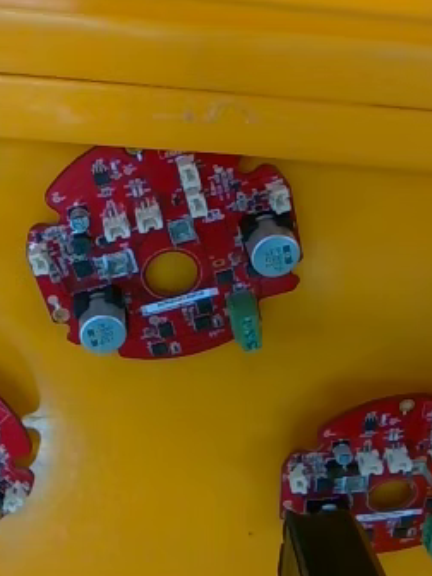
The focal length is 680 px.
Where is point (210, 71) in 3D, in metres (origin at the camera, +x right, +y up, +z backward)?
(-0.001, 0.050, -0.154)

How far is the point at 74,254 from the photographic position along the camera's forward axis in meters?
0.225

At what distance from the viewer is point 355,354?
27.0cm

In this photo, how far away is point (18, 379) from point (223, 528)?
0.112m

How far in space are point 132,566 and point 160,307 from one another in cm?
13.1

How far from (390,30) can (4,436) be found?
189mm

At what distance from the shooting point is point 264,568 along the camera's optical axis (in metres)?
0.313

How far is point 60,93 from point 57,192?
0.065m

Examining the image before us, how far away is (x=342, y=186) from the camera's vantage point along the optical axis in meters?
0.239

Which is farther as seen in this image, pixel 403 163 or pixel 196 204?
pixel 196 204

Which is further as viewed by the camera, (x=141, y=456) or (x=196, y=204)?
(x=141, y=456)

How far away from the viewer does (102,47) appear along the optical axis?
0.485 ft

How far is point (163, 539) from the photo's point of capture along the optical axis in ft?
0.982

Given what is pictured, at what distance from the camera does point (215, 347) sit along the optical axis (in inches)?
10.12

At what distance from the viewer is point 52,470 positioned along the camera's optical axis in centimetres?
27.6

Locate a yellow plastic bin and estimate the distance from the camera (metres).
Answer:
[153,79], 0.153 metres

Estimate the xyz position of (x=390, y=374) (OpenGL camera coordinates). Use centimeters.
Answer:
(6.7, -3.3, -27.6)

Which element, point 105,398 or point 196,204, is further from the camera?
point 105,398
